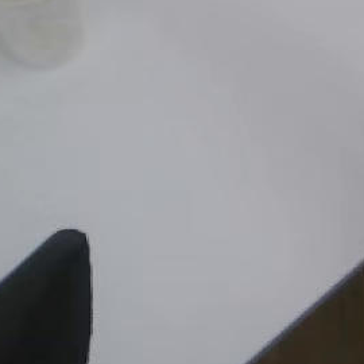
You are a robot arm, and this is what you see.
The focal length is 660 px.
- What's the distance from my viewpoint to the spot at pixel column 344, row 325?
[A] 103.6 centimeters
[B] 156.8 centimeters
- A
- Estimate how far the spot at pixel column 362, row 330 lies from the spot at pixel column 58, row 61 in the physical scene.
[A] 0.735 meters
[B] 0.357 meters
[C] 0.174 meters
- A
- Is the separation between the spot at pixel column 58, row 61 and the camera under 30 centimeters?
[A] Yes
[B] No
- B
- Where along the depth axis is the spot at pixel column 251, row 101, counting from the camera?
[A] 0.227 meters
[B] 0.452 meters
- B
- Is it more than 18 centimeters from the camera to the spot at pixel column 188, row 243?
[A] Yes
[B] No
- A
